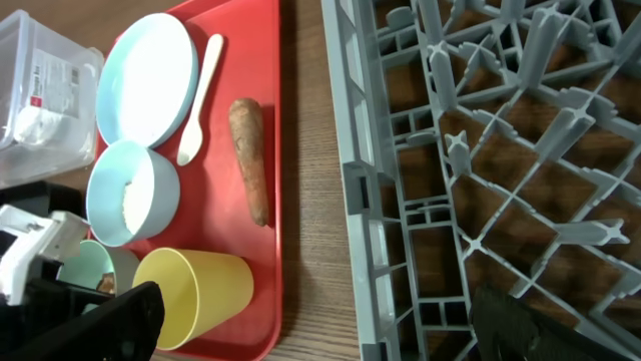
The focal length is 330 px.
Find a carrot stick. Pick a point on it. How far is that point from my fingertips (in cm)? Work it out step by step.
Where the fingertips would meet: at (316, 299), depth ≈ 9.5 cm
Carrot stick: at (248, 155), depth ≈ 31.0 cm
Forward = object depth − fingertip depth = 31.0 − 9.5 = 21.5 cm
Right of the fingertips ≈ -6.5 cm
Down from the fingertips ≈ -5.7 cm
Total distance = √(forward² + right² + down²) = √(21.5² + (-6.5)² + (-5.7)²) = 23.2 cm
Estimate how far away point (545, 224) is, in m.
0.209
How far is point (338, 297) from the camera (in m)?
0.277
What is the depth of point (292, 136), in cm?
32.1
